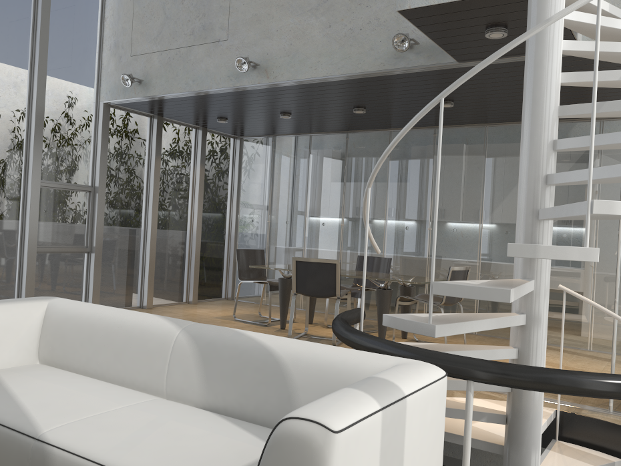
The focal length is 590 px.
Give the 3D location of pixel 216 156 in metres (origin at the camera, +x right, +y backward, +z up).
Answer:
(-1.50, -9.44, 1.22)

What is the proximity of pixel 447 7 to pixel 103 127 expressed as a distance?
502 centimetres

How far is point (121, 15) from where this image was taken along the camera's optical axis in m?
7.28

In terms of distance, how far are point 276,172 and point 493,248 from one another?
3.55 metres

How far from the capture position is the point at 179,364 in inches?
109

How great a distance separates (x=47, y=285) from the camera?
6.99 meters

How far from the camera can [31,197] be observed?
665cm

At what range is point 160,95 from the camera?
22.5 feet

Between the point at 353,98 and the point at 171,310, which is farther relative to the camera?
the point at 171,310

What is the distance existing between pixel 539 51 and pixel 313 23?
288 centimetres

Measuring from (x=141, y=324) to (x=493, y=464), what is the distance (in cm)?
399

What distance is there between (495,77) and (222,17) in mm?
2957

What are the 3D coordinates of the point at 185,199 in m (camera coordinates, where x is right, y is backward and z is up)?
(-1.88, -8.90, 0.50)

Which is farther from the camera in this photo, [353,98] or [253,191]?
[253,191]

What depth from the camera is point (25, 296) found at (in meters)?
6.65

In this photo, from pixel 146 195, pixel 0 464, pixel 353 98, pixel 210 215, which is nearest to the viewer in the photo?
pixel 0 464

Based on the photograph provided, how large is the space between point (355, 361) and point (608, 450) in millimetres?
2761

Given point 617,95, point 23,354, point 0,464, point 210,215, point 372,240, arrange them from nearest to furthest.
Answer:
point 0,464 → point 23,354 → point 372,240 → point 617,95 → point 210,215

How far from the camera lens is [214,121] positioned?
332 inches

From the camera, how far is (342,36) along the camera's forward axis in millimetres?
5593

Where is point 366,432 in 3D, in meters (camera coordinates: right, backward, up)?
(0.16, -1.70, -0.57)

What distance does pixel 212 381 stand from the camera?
266cm

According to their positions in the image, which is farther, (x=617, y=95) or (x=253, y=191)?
(x=253, y=191)
